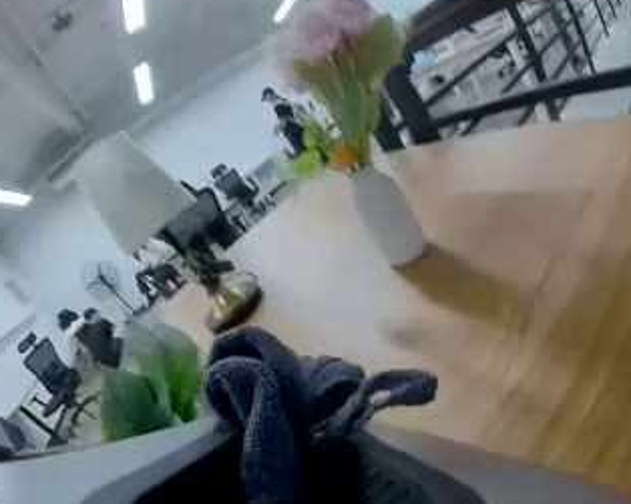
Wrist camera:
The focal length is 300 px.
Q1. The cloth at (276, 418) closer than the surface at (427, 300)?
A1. Yes.

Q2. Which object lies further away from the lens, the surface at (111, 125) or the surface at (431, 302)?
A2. The surface at (111, 125).

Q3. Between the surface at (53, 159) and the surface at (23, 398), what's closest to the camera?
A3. The surface at (23, 398).

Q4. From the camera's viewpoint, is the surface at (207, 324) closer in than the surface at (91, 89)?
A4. Yes.

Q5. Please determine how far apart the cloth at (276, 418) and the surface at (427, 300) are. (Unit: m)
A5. 0.25 m.

